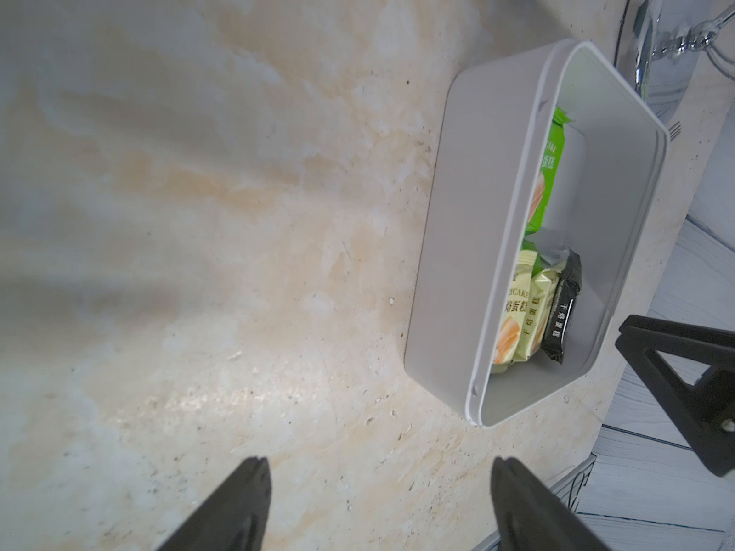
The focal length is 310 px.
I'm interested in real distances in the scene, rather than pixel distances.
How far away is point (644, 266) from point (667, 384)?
0.41m

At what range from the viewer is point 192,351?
0.12 metres

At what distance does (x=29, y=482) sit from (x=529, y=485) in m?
0.16

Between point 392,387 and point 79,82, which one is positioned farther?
point 392,387

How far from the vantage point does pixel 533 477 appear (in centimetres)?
7.9

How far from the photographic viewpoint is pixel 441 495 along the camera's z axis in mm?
287

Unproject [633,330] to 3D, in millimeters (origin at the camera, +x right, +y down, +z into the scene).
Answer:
(168, 32, 193)

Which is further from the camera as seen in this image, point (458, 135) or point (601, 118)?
point (601, 118)

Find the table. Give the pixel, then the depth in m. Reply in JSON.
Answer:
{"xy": [158, 238], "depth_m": 0.109}

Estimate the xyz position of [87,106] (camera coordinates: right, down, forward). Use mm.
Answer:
(-81, -46, 91)

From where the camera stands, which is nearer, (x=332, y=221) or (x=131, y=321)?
(x=131, y=321)

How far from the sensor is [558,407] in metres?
0.43

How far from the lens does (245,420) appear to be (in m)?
0.15

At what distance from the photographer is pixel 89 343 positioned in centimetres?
10.4

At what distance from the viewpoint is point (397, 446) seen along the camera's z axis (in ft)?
0.73

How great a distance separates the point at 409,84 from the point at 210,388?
16.1 cm

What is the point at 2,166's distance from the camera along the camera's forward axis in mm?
85

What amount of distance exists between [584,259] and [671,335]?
0.08 m
